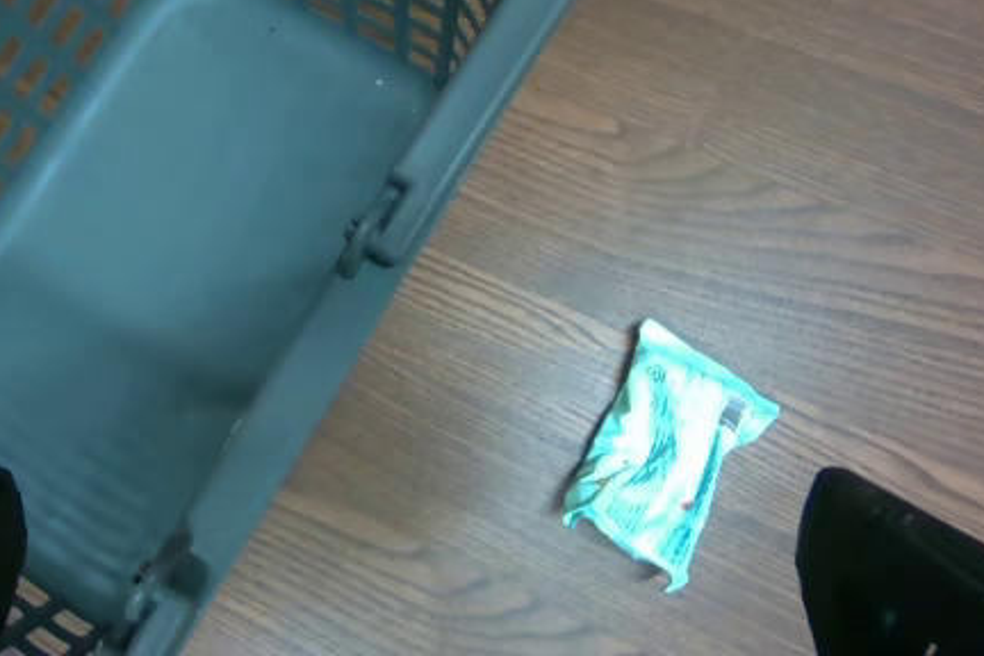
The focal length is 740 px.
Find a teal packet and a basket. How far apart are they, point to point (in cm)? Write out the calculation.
Teal packet: at (691, 413), depth ~ 40.4 cm
Basket: at (92, 78), depth ~ 46.7 cm
Gap across the image ~ 40.6 cm
Depth gap = 46.7 - 40.4 = 6.3 cm
Distance = sqrt(gap across the image**2 + depth gap**2) = sqrt(40.6**2 + 6.3**2) = 41.1 cm
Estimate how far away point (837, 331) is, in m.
0.434
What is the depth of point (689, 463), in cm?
39.6
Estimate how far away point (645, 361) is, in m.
0.420
